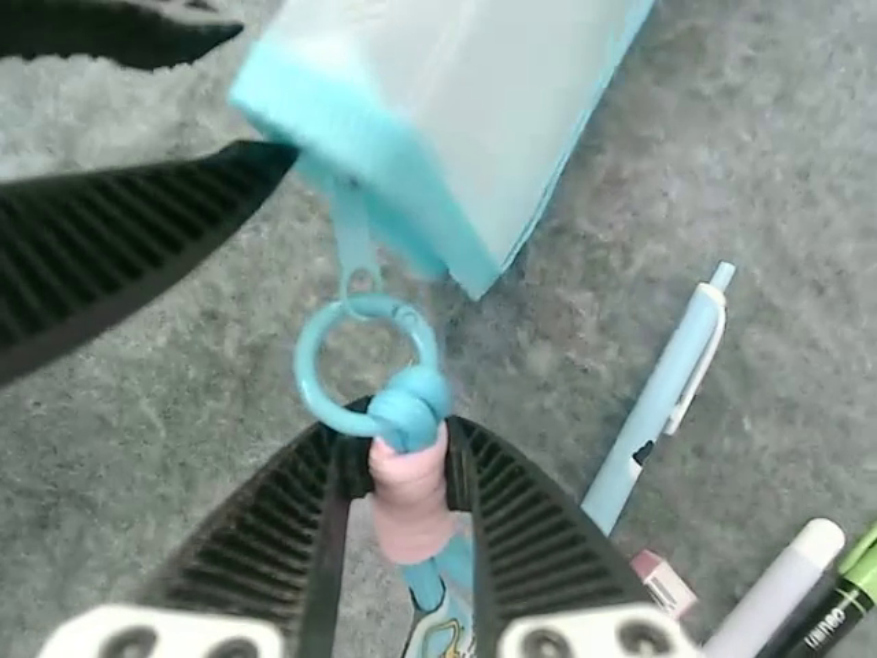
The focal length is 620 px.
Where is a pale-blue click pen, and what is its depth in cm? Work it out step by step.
Pixel: (658, 411)
Opposite edges: (645, 386), (687, 408)
Apparent size = √((687 - 645)² + (408 - 386)²) = 47 px
Actual size ≈ 1.6 cm
Depth = focal length × actual size / apparent size = 620 × 1.6 / 47 = 21.1 cm
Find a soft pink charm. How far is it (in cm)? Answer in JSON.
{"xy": [407, 501], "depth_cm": 12.3}
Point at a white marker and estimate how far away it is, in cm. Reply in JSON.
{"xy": [776, 592], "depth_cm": 19.8}
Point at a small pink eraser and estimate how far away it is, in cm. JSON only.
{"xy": [663, 581], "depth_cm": 18.5}
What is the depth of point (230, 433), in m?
0.188
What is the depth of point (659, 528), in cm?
19.9
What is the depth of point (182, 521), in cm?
18.5
